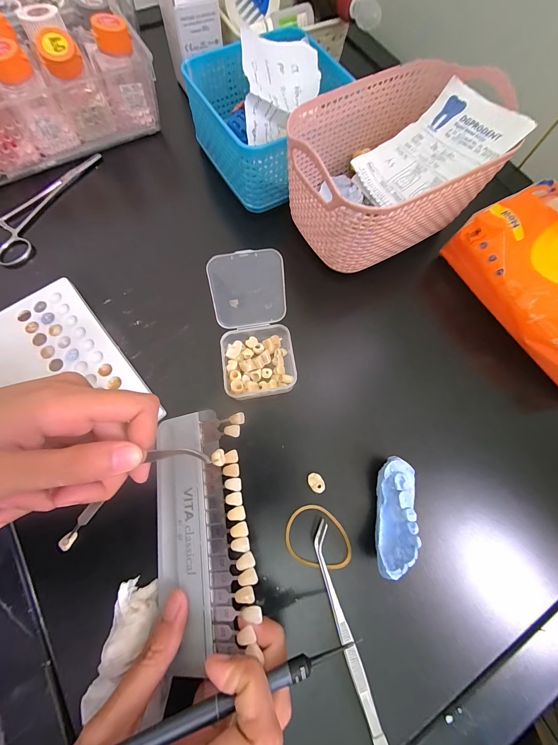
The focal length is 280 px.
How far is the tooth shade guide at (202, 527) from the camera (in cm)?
18.7
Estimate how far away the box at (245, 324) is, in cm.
21.4
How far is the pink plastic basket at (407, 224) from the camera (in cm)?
24.1
